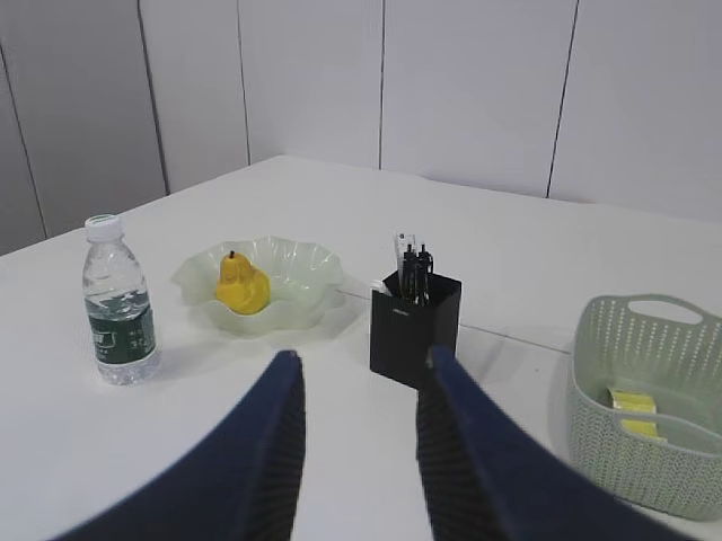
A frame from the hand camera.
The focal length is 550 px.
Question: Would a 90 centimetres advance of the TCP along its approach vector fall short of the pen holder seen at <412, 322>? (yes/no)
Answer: No

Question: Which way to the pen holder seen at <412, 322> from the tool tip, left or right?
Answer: From what I can see, right.

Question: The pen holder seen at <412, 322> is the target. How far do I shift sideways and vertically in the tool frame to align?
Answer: It's 6.2 centimetres to the right and 22.7 centimetres down in the gripper's frame.

